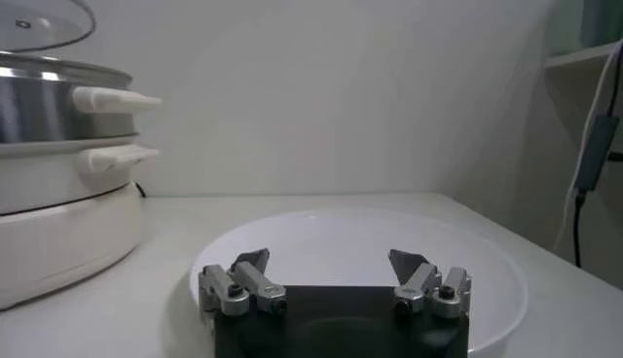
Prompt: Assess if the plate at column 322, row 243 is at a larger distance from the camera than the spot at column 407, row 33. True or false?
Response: False.

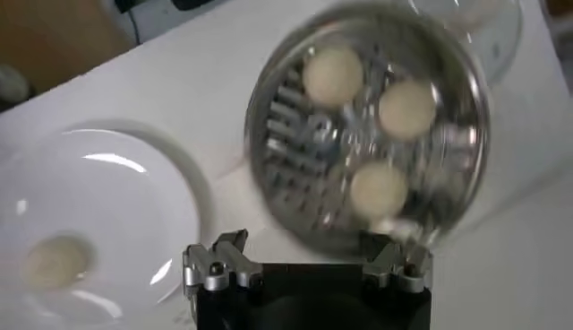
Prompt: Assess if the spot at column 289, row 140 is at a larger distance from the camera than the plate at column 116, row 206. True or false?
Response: False.

